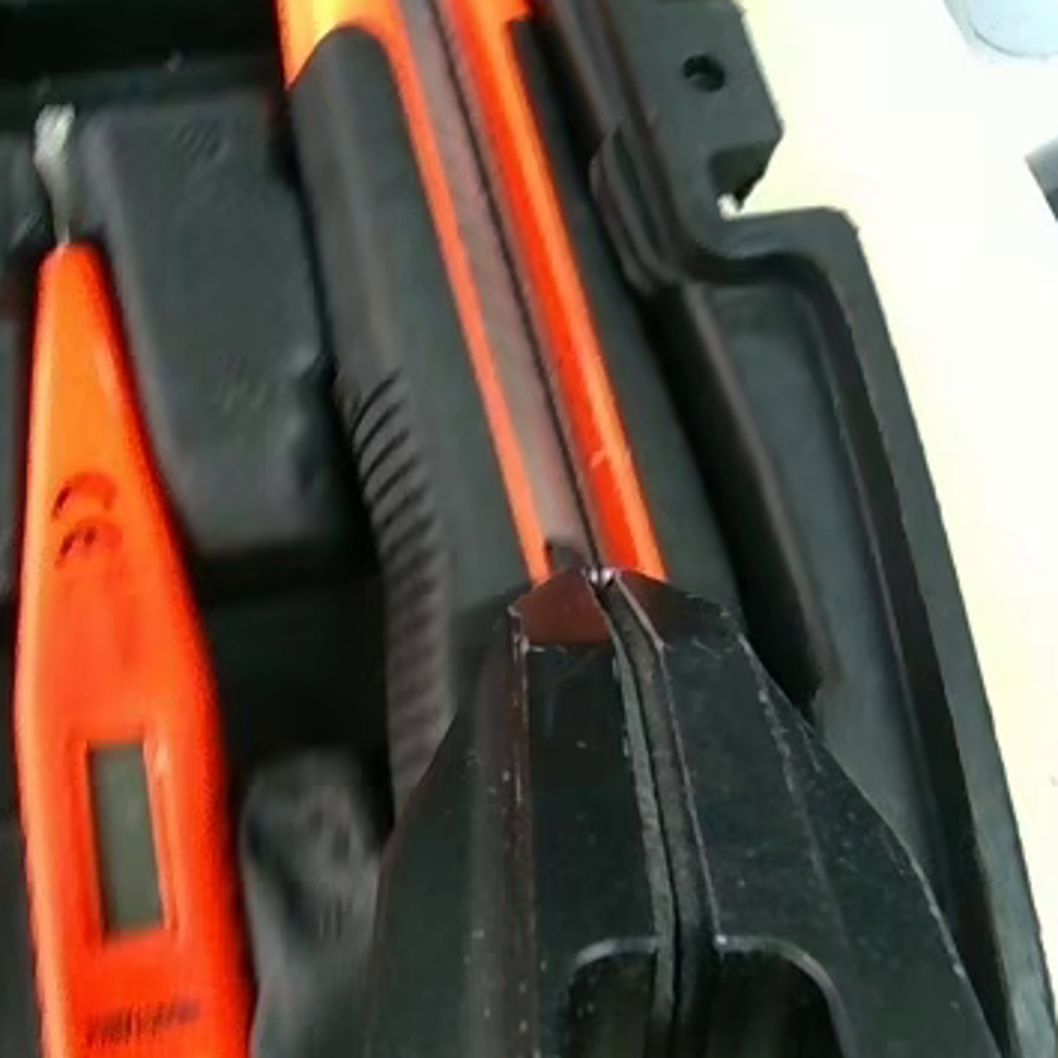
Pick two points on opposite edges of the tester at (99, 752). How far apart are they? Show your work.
Real size ≈ 1.7 cm
Opposite edges: (17, 761), (219, 741)
Apparent size = sqrt((219 - 17)^2 + (761 - 741)^2) = 203 px
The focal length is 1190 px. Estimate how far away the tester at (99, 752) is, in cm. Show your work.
Distance = focal length * real size / apparent size = 1190 * 1.7 / 203 = 10.0 cm
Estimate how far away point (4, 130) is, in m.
0.137
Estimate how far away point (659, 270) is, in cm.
12.1
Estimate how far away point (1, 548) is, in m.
0.111
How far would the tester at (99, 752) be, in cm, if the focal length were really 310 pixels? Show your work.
Distance = focal length * real size / apparent size = 310 * 1.7 / 203 = 2.6 cm
